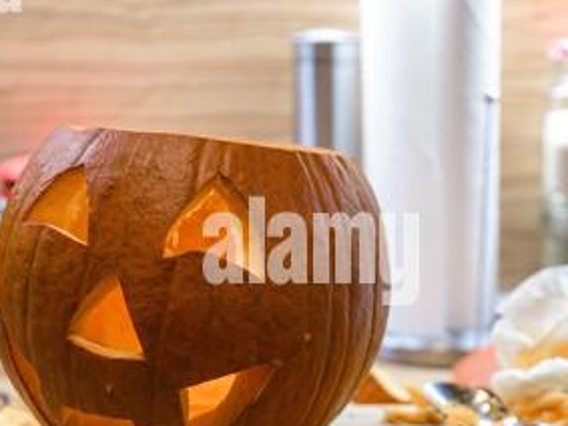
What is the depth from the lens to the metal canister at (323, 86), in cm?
123.2
